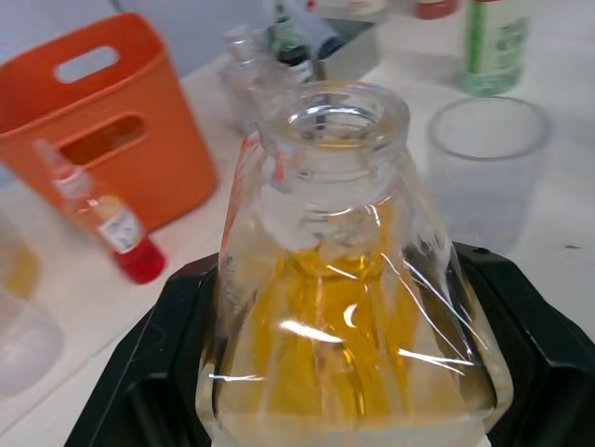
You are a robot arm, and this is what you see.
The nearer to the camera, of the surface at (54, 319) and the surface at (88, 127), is the surface at (88, 127).
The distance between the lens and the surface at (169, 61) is 0.314 meters.
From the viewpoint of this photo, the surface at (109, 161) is 0.307 meters away.
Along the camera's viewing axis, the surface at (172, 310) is 0.067 meters out.
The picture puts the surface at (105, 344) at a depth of 0.306 meters.
